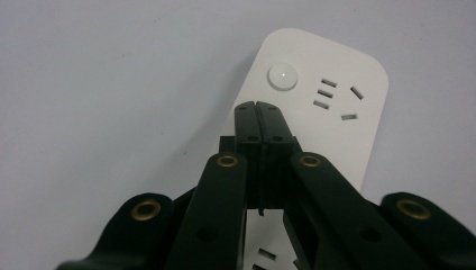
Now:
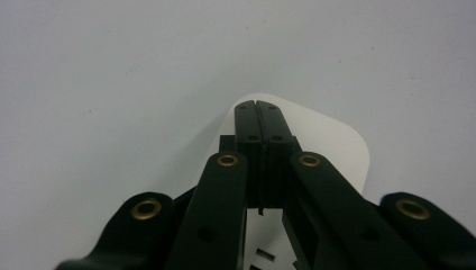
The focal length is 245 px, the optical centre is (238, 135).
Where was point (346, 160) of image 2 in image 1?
[367, 86]
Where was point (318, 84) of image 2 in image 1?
[334, 32]
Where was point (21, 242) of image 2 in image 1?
[73, 170]
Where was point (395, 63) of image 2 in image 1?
[405, 13]
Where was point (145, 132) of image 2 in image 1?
[177, 74]
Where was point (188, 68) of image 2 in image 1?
[212, 17]
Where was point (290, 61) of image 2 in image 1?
[308, 11]
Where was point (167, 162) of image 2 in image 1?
[200, 100]
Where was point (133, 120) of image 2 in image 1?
[164, 65]
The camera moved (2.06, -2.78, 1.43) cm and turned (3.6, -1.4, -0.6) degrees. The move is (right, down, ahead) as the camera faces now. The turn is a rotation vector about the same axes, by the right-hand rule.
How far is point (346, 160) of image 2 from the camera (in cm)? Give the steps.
Match in image 1: (367, 86)
Lens distortion: small
Corrected for the turn = (367, 86) rotated by (-3.6, 1.4, 0.6) degrees = (374, 103)
Parallax in y = 103 − 160 = -57 px
Pixels from centre = 103 − 135 = -32 px
Depth = (focal length × move down − pixels from centre × move ahead) / parallax = (245 × (-2.78) − (-32) × 1.43) / (-57) = (-681.1 − (-45.76)) / (-57) = -635.34 / (-57) = 11.1 cm
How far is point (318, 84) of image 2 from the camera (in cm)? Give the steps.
Match in image 1: (334, 32)
Lens distortion: small
Corrected for the turn = (334, 32) rotated by (-3.6, 1.4, 0.6) degrees = (340, 50)
Parallax in y = 50 − 84 = -34 px
Pixels from centre = 50 − 135 = -85 px
Depth = (focal length × move down − pixels from centre × move ahead) / parallax = (245 × (-2.78) − (-85) × 1.43) / (-34) = (-681.1 − (-121.55)) / (-34) = -559.55 / (-34) = 16.5 cm
